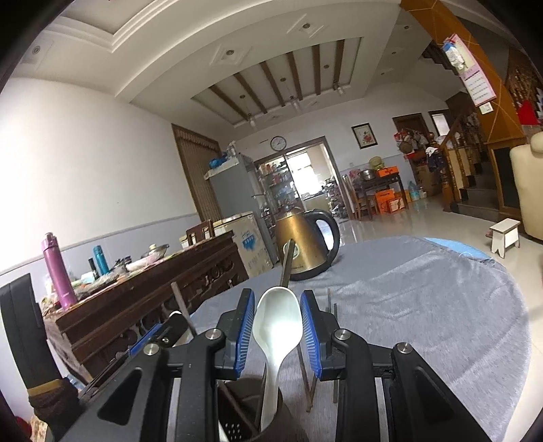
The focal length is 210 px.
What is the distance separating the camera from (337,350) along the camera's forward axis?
0.244 ft

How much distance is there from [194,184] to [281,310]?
9.891ft

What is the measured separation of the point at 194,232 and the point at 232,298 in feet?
3.795

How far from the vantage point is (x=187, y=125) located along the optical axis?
2.854 metres

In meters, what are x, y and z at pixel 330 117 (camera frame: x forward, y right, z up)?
(4.119, 1.287, 2.823)

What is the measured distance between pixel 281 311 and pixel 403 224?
321.4 centimetres

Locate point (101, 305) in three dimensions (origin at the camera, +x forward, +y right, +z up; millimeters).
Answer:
(355, -420, -157)

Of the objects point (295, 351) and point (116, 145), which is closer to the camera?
point (295, 351)

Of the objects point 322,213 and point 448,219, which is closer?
point 322,213

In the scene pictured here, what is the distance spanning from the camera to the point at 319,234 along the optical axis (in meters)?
0.634

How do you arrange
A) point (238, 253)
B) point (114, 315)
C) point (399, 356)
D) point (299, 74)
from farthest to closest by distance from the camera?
point (299, 74) → point (238, 253) → point (114, 315) → point (399, 356)

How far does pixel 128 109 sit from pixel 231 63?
1.343 meters

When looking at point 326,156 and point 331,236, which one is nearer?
point 331,236

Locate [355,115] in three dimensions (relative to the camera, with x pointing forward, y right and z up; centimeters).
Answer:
(398.0, 187.3, 288.8)

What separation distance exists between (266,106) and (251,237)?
2.742 m

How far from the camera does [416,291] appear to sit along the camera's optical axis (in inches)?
12.89

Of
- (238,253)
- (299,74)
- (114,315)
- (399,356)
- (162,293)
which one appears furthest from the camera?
(299,74)

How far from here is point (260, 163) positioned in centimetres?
469.5

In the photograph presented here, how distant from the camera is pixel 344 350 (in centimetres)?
7.1

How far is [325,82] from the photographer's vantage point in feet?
9.912

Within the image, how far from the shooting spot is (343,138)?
419.9cm

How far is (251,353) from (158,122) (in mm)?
2979

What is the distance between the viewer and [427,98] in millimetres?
3342
